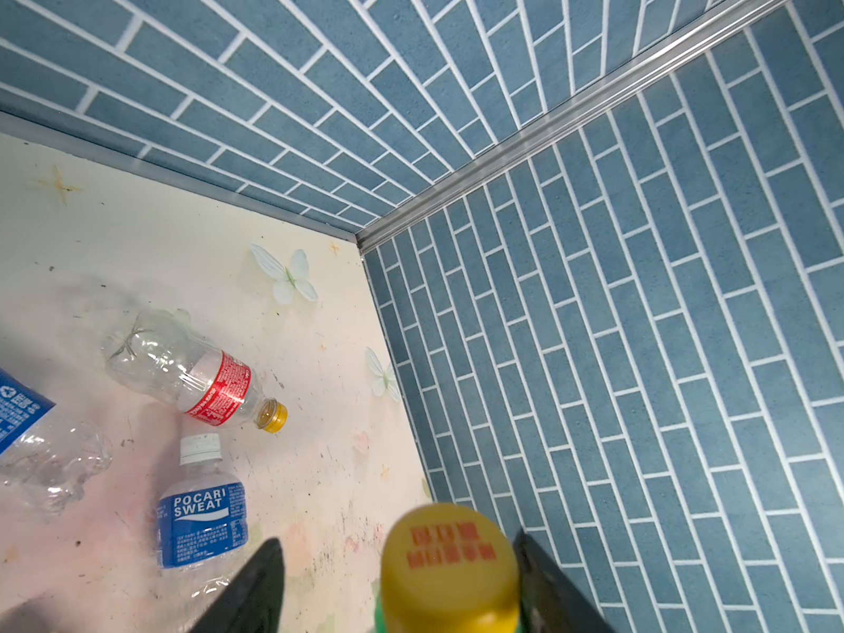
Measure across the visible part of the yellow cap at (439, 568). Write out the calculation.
Real size ≈ 3.1 cm
Opposite edges: (381, 568), (517, 568)
Size in the image = 517 - 381 = 136 px
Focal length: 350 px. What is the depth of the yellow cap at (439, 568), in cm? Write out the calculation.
Depth = focal length × real size / size in the image = 350 × 3.1 / 136 = 8.0 cm
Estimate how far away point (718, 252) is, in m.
0.497
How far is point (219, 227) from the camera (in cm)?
43.7
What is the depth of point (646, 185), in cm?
53.2
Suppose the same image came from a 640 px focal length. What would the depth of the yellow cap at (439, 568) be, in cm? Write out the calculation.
Depth = focal length × real size / size in the image = 640 × 3.1 / 136 = 14.6 cm
